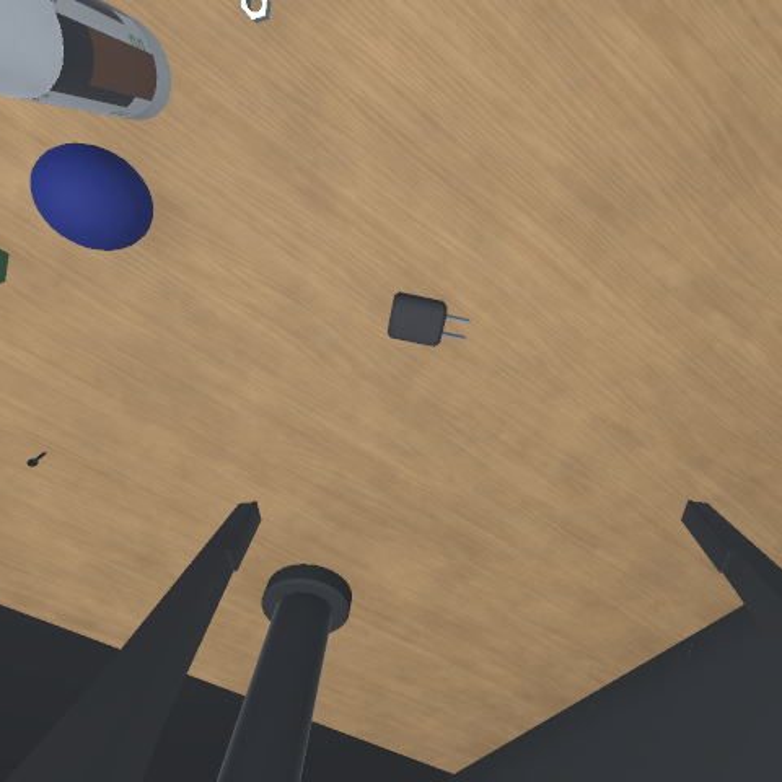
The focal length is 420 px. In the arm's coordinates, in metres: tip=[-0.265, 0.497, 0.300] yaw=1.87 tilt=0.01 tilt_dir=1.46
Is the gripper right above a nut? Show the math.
Nut: pixel (259, 13)
Where the gripper would land: (439, 292)
Error right in the picture ~ -0.097 m
Error up in the picture ~ 0.151 m
Picture right, in the arm's axes = (cos(yaw), sin(yaw)) = (cos(1.87), sin(1.87)) = (-0.295, 0.956)
Picture up, in the arm's axes = (-sin(yaw), cos(yaw)) = (-0.956, -0.295)
Move = error right * picture right + error up * picture up = -0.097 * (-0.295, 0.956) + 0.151 * (-0.956, -0.295) = (-0.116, -0.137) m
Target = tip + move = (-0.265, 0.497) + (-0.116, -0.137) = (-0.381, 0.360) m
Distance to move = sqrt((-0.116)**2 + (-0.137)**2) = 0.180 m
Lined up (within 0.02 m)? 0.180 >= 0.02, so no
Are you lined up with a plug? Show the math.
Plug: pixel (421, 320)
Where the gripper would land: (439, 292)
Error right in the picture ~ -0.013 m
Error up in the picture ~ -0.013 m
Picture right, in the arm's axes = (cos(yaw), sin(yaw)) = (cos(1.87), sin(1.87)) = (-0.295, 0.956)
Picture up, in the arm's axes = (-sin(yaw), cos(yaw)) = (-0.956, -0.295)
Move = error right * picture right + error up * picture up = -0.013 * (-0.295, 0.956) + (-0.013) * (-0.956, -0.295) = (0.016, -0.009) m
Target = tip + move = (-0.265, 0.497) + (0.016, -0.009) = (-0.249, 0.488) m
Distance to move = sqrt(0.016**2 + (-0.009)**2) = 0.018 m
Lined up (within 0.02 m)? 0.018 < 0.02, so yes
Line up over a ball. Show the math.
Ball: pixel (92, 196)
Where the gripper would land: (439, 292)
Error right in the picture ~ -0.187 m
Error up in the picture ~ 0.067 m
Picture right, in the arm's axes = (cos(yaw), sin(yaw)) = (cos(1.87), sin(1.87)) = (-0.295, 0.956)
Picture up, in the arm's axes = (-sin(yaw), cos(yaw)) = (-0.956, -0.295)
Move = error right * picture right + error up * picture up = -0.187 * (-0.295, 0.956) + 0.067 * (-0.956, -0.295) = (-0.009, -0.199) m
Target = tip + move = (-0.265, 0.497) + (-0.009, -0.199) = (-0.274, 0.298) m
Distance to move = sqrt((-0.009)**2 + (-0.199)**2) = 0.199 m
Lined up already (within 0.02 m)? 0.199 >= 0.02, so no
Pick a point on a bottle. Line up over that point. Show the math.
Bottle: pixel (43, 52)
Where the gripper would land: (439, 292)
Error right in the picture ~ -0.158 m
Error up in the picture ~ 0.119 m
Picture right, in the arm's axes = (cos(yaw), sin(yaw)) = (cos(1.87), sin(1.87)) = (-0.295, 0.956)
Picture up, in the arm's axes = (-sin(yaw), cos(yaw)) = (-0.956, -0.295)
Move = error right * picture right + error up * picture up = -0.158 * (-0.295, 0.956) + 0.119 * (-0.956, -0.295) = (-0.067, -0.186) m
Target = tip + move = (-0.265, 0.497) + (-0.067, -0.186) = (-0.332, 0.311) m
Distance to move = sqrt((-0.067)**2 + (-0.186)**2) = 0.198 m
Lined up already (within 0.02 m)? 0.198 >= 0.02, so no
